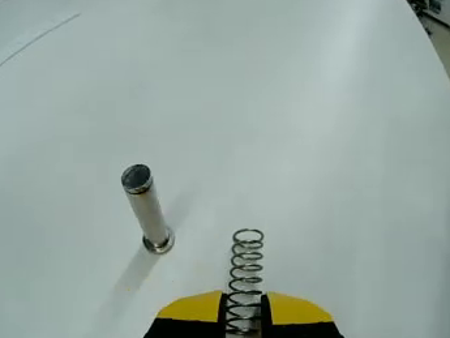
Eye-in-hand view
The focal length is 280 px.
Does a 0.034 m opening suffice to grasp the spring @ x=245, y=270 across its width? Yes.
